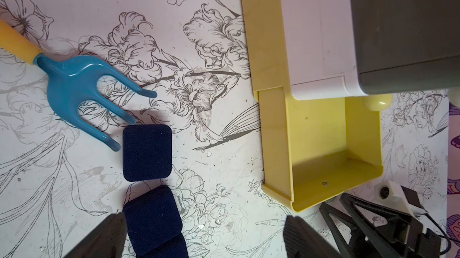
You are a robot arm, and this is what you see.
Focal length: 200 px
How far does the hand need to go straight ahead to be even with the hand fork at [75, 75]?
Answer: 5.5 in along the approach axis.
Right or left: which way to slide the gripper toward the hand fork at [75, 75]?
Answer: Left, as far as I can tell.
